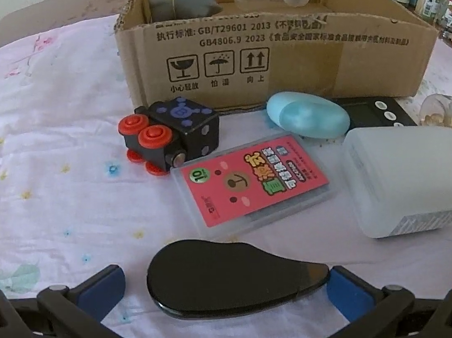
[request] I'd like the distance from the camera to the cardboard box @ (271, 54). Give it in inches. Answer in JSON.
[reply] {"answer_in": 7.6}
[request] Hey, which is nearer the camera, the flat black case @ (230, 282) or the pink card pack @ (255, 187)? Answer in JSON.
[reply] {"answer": "flat black case"}
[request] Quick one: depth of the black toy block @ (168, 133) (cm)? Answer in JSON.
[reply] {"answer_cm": 17.1}
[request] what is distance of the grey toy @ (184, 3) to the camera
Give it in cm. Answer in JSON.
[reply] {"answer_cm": 26.2}
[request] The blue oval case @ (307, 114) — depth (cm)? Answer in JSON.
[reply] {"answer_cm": 18.5}
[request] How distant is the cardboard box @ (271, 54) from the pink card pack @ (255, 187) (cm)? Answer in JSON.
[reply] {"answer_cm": 9.4}
